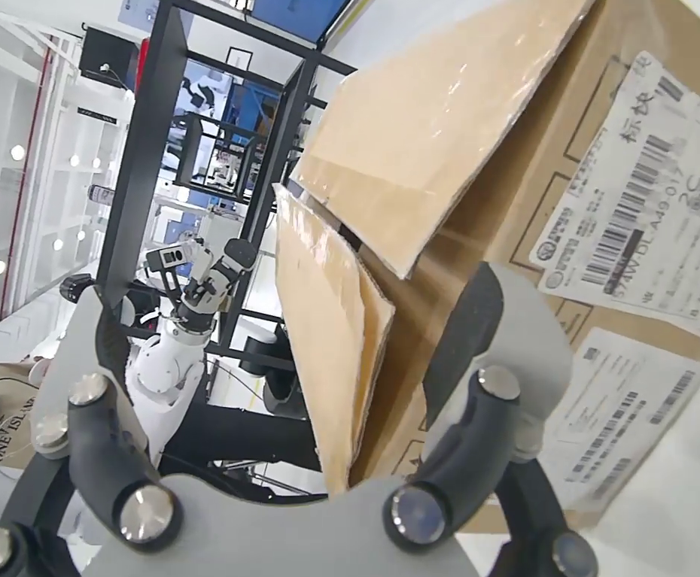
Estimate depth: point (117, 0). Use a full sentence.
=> The camera is separated from point (117, 0) by 95.7 in.
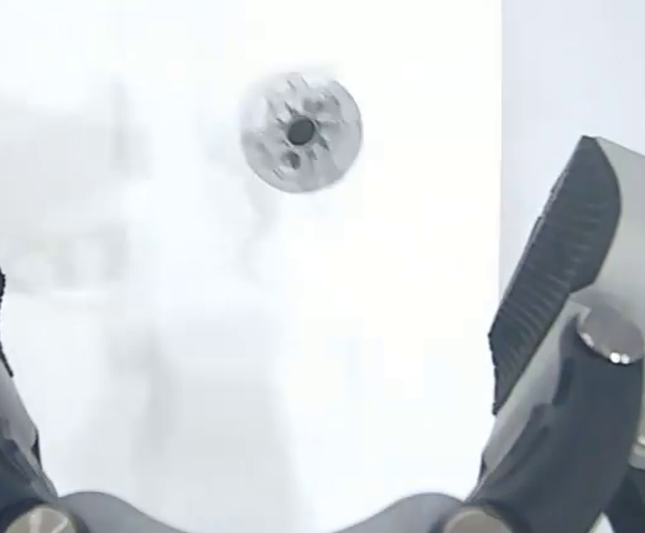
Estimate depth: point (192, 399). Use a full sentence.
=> The camera is separated from point (192, 399) by 14.8 in.
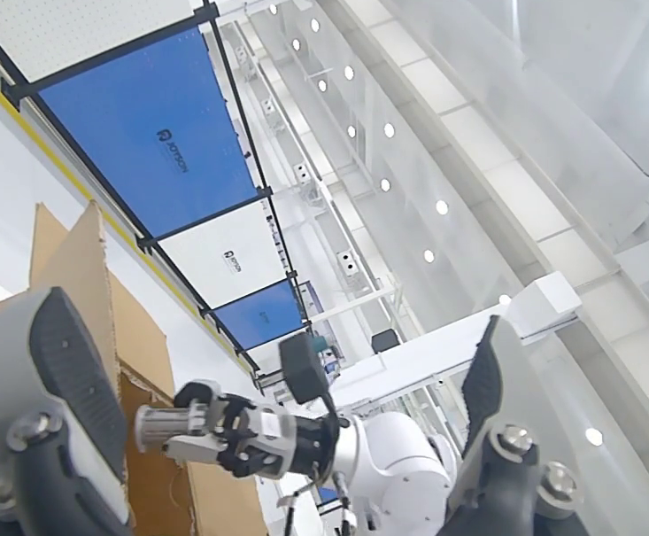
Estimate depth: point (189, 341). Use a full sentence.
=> The camera is separated from point (189, 341) by 149.3 in.
